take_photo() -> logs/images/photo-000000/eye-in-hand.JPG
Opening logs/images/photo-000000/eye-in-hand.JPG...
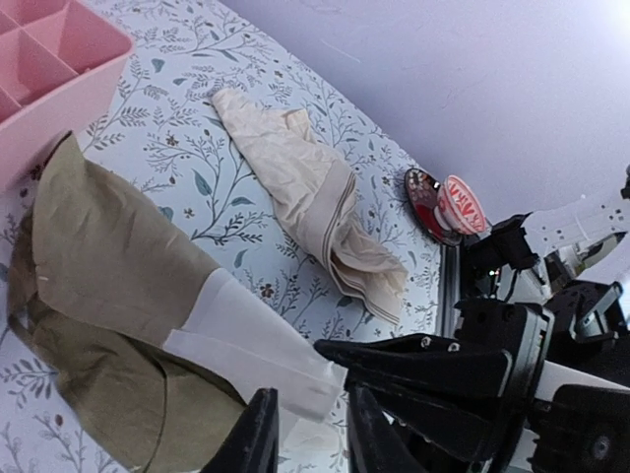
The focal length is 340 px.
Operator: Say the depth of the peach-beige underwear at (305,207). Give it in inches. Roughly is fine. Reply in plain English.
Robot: Maybe 14 inches.
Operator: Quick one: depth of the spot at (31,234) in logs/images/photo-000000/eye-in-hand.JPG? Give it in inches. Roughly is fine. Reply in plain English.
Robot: Its depth is about 8 inches.
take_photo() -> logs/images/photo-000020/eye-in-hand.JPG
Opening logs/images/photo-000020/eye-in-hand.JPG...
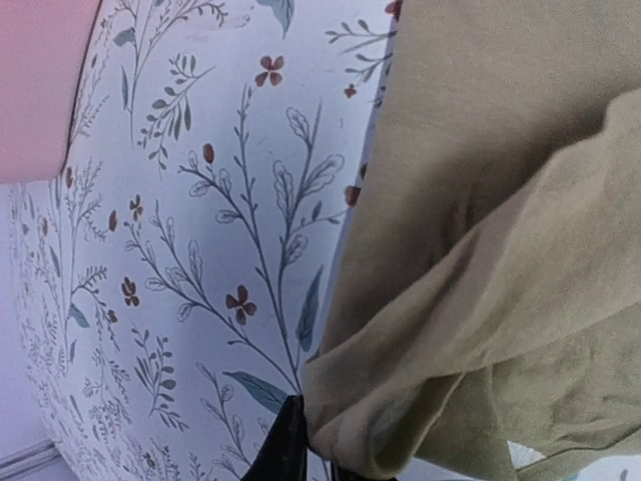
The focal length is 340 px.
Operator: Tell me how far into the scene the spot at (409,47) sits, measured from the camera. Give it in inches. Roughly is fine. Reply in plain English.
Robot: That's 3 inches.
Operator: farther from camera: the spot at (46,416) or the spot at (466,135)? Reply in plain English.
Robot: Farther: the spot at (46,416)
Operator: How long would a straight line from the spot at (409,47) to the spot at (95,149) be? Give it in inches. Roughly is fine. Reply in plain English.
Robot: Close to 7 inches.
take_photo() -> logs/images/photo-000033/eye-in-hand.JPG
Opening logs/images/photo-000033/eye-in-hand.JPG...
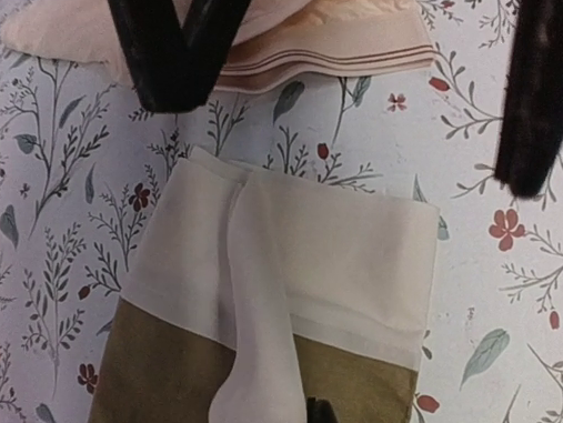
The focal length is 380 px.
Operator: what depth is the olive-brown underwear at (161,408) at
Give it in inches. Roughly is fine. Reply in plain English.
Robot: Its depth is about 6 inches.
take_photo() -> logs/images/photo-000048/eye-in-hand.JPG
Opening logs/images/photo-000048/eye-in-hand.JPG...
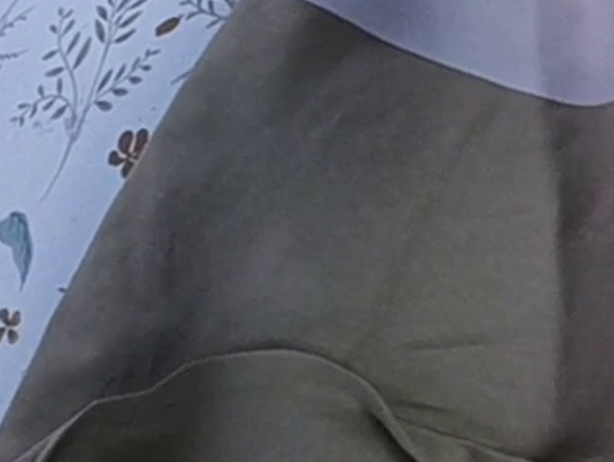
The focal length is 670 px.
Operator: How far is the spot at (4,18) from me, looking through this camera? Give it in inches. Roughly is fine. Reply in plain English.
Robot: The camera is 10 inches from the spot at (4,18).
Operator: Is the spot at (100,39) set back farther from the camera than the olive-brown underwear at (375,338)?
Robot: Yes.
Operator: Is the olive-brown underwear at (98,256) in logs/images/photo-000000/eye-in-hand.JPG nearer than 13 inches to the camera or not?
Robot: Yes.
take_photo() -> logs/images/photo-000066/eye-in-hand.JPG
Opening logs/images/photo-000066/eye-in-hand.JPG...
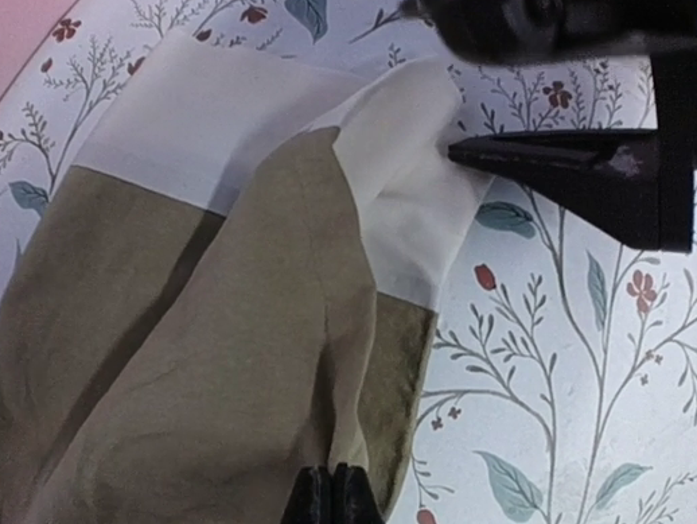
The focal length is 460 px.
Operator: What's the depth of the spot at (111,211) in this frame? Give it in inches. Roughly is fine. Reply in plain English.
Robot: I'd estimate 6 inches.
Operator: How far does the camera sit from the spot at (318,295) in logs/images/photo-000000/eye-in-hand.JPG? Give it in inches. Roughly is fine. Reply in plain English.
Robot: About 13 inches from the camera.
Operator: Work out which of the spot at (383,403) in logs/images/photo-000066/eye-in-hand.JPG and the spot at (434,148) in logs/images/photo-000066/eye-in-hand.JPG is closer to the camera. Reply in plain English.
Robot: The spot at (383,403) in logs/images/photo-000066/eye-in-hand.JPG.
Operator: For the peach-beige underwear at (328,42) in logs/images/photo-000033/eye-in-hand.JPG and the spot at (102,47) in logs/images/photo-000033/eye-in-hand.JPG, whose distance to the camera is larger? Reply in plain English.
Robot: That's the spot at (102,47) in logs/images/photo-000033/eye-in-hand.JPG.
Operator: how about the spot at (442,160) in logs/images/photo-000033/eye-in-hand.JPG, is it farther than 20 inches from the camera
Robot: No.
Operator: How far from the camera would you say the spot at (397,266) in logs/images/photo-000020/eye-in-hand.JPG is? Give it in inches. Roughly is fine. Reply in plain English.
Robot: Estimated at 4 inches.
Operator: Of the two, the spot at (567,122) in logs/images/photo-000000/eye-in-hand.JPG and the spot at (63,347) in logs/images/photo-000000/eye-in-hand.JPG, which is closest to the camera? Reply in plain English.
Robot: The spot at (63,347) in logs/images/photo-000000/eye-in-hand.JPG is closer.
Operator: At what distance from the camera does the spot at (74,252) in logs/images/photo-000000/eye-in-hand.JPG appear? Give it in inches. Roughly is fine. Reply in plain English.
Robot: Estimated at 7 inches.
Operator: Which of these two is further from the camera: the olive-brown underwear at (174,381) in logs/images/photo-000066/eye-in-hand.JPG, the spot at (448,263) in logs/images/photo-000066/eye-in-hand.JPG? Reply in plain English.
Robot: The spot at (448,263) in logs/images/photo-000066/eye-in-hand.JPG is the farther one.
